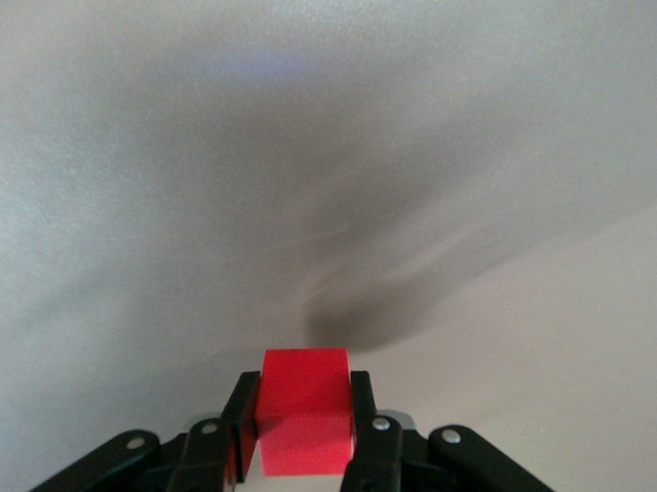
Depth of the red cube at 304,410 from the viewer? Approx. 14.2 centimeters.
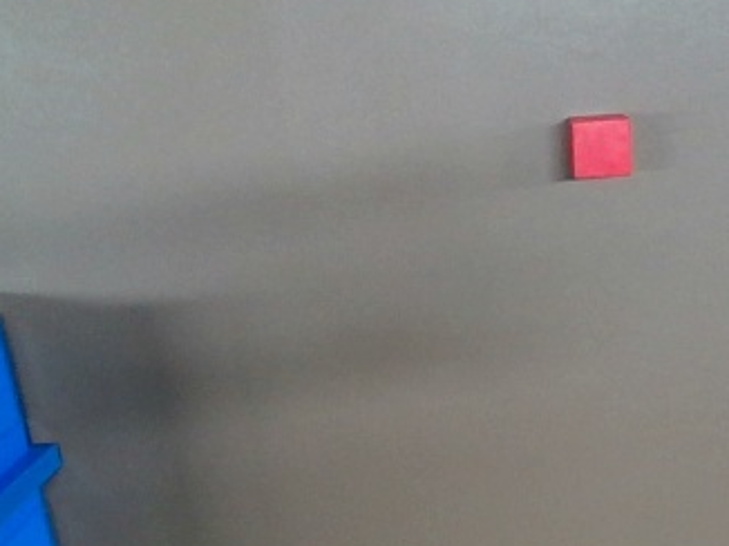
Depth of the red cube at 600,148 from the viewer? Approx. 50.9 centimeters.
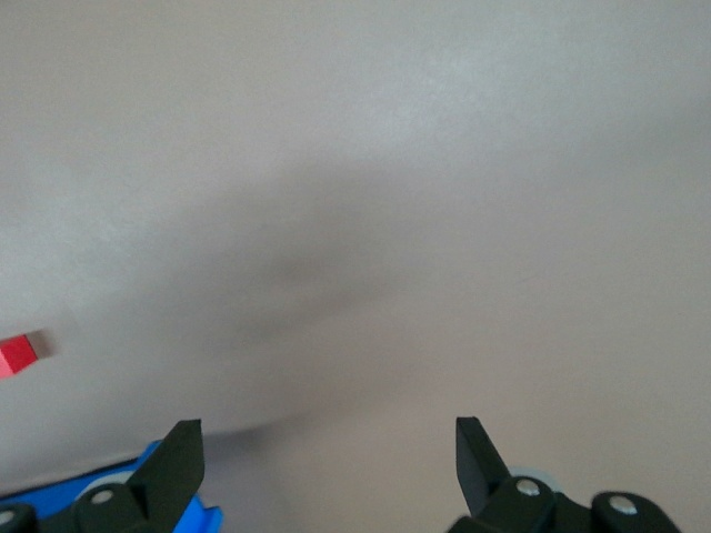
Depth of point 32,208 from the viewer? Approx. 45.5 centimeters.
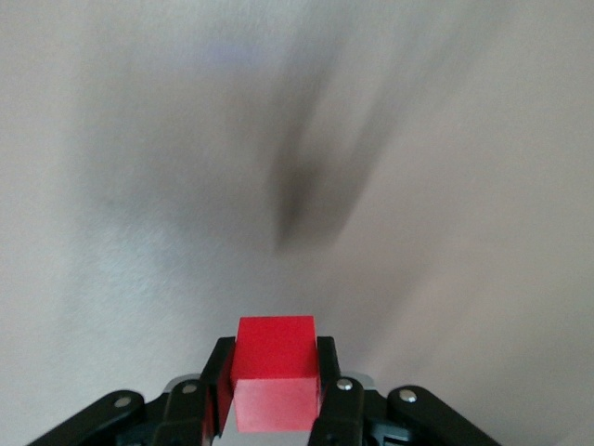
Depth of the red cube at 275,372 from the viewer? Approx. 14.1 centimeters.
